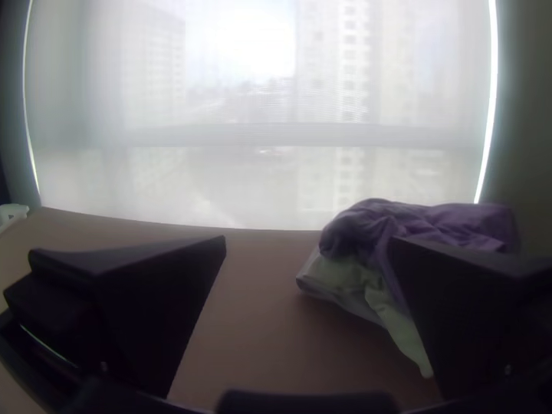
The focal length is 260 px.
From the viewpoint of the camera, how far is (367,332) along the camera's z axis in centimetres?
31.6

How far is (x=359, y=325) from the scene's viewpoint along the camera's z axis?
1.081 ft

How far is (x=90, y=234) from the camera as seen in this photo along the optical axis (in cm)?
55.0

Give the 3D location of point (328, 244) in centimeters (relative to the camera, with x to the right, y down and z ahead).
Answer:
(6.9, 5.1, 34.6)

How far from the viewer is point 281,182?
0.764m

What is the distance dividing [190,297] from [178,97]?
764 millimetres

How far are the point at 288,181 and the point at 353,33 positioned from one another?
0.454m

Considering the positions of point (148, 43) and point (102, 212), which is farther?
point (102, 212)

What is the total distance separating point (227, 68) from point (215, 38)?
0.098 metres

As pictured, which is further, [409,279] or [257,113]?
[257,113]

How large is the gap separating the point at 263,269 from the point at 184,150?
497 millimetres

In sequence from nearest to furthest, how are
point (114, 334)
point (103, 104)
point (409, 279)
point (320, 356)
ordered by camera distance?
point (114, 334) < point (409, 279) < point (320, 356) < point (103, 104)

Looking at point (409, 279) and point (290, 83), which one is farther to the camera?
point (290, 83)

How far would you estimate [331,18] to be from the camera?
543 millimetres

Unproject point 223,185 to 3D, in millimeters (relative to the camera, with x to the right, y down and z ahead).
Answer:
(-162, -62, 800)

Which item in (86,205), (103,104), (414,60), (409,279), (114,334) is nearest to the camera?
(114,334)

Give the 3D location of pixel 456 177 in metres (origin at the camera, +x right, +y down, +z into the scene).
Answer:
(0.548, -0.077, 0.665)

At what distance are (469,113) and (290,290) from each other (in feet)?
2.255

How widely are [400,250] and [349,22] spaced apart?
0.681 m

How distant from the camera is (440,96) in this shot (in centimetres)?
57.9

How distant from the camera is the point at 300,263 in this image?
1.538ft

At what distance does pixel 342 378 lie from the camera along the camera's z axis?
0.259 m

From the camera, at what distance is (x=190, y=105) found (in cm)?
71.0
